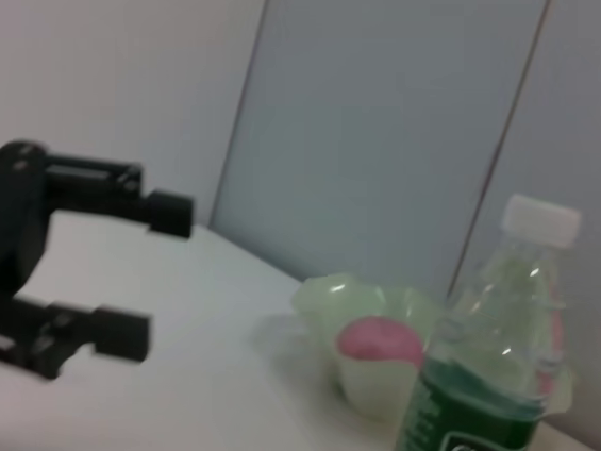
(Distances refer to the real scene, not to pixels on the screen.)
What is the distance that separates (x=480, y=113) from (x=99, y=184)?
415mm

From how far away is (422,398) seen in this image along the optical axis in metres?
0.317

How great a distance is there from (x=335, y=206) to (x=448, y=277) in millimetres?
174

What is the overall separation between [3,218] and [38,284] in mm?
280

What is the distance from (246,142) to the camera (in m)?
0.880

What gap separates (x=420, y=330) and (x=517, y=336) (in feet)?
0.954

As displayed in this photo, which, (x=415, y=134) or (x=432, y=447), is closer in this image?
(x=432, y=447)

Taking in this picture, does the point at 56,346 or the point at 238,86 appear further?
the point at 238,86

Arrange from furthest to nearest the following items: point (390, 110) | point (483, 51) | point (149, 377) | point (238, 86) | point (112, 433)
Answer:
point (238, 86) > point (390, 110) > point (483, 51) > point (149, 377) > point (112, 433)

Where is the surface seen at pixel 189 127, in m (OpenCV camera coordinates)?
(-0.146, -0.130, 0.850)

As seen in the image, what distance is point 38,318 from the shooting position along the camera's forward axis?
26.0 cm

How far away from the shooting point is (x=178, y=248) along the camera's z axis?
2.447ft

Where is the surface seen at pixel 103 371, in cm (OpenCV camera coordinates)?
(-12.5, 9.3, 41.0)

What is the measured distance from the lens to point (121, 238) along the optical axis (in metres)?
0.718

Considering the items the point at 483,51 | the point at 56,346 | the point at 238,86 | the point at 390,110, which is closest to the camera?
the point at 56,346

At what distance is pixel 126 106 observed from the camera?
2.565ft

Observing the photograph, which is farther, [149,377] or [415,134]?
[415,134]

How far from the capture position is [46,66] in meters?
0.704

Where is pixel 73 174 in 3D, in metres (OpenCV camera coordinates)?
(-0.106, -0.024, 0.305)

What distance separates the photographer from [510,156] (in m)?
0.589

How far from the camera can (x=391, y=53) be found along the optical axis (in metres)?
0.697

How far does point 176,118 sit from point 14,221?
0.587 meters

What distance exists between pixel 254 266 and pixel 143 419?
1.315 ft
